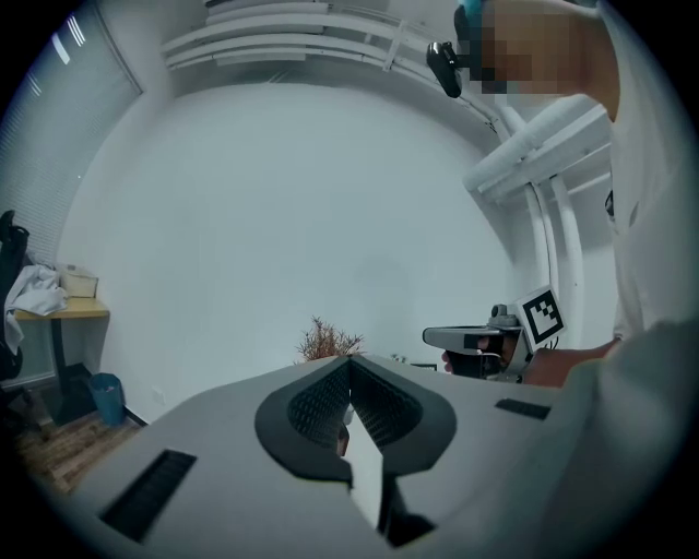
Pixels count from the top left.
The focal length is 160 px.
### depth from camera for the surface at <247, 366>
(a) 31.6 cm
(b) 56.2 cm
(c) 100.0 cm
b

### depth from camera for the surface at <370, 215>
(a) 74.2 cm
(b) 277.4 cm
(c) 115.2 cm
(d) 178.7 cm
a

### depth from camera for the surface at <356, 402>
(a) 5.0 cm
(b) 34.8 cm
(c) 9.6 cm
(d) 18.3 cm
c

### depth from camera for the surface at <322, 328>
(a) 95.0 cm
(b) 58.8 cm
b

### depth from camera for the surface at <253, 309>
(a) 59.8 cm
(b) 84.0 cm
a

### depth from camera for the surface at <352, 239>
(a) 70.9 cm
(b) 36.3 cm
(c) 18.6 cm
a

